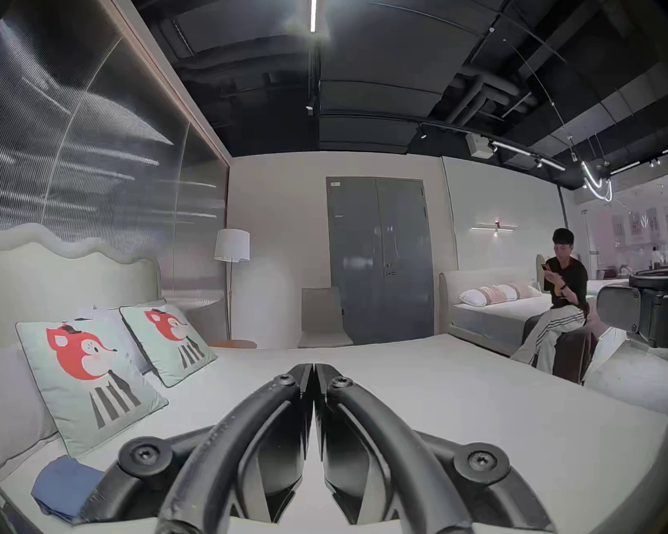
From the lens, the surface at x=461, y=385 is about 68.4 cm away.
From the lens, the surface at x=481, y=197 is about 323.3 cm away.
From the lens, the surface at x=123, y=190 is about 96.3 cm away.
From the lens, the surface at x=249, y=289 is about 278.0 cm away.
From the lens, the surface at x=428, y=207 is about 315.3 cm away.
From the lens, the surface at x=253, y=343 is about 183.9 cm away.
